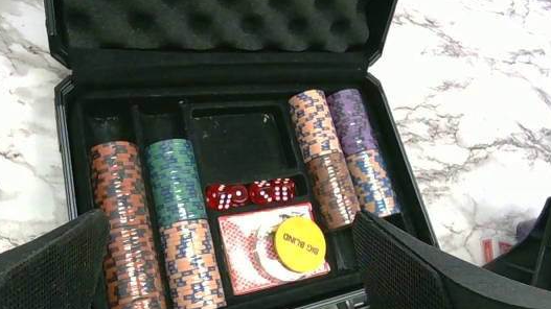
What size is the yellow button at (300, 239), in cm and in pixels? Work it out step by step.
True size ≈ 4.6 cm
Edges: (300, 217), (300, 271)
Apparent size = 271 − 217 = 54 px
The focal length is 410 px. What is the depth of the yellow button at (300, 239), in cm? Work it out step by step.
Distance = focal length × true size ÷ apparent size = 410 × 4.6 ÷ 54 = 34.9 cm
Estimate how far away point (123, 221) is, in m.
0.297
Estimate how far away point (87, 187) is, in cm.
30.3
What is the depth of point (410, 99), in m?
0.525
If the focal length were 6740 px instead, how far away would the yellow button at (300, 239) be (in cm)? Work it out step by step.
Distance = focal length × true size ÷ apparent size = 6740 × 4.6 ÷ 54 = 574.1 cm
